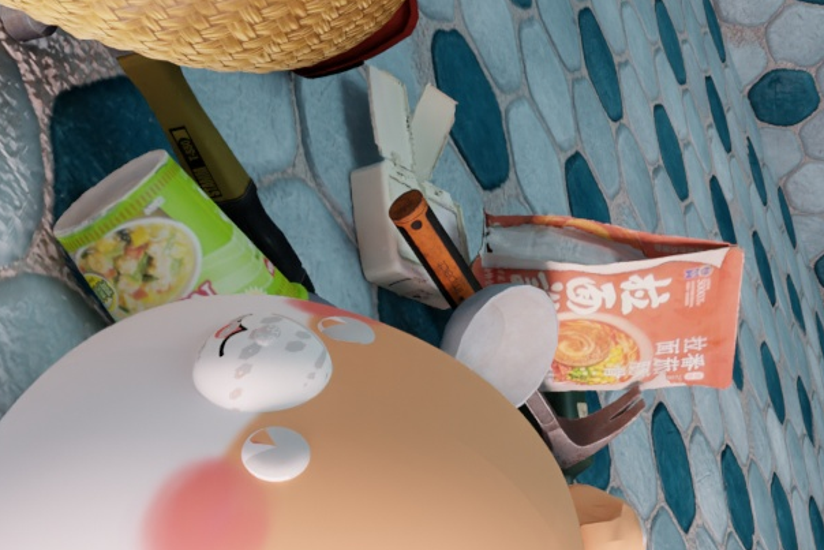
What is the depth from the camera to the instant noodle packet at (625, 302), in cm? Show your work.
Edge pixels: (474, 271), (743, 271)
Actual size across the view ≈ 22.8 cm
Apparent size = 743 - 474 = 269 px
Focal length ≈ 1250 px
Distance from the camera = focal length × actual size / apparent size = 1250 × 22.8 / 269 = 105.9 cm
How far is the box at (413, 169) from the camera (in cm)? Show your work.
Edge pixels: (395, 77), (415, 300)
Actual size across the view ≈ 18.3 cm
Apparent size = √((415 - 395)² + (300 - 77)²) = 224 px
Distance from the camera = focal length × actual size / apparent size = 1250 × 18.3 / 224 = 102.1 cm
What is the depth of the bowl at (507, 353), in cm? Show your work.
Edge pixels: (460, 303), (549, 372)
Actual size across the view ≈ 8.5 cm
Apparent size = √((549 - 460)² + (372 - 303)²) = 113 px
Distance from the camera = focal length × actual size / apparent size = 1250 × 8.5 / 113 = 94.0 cm
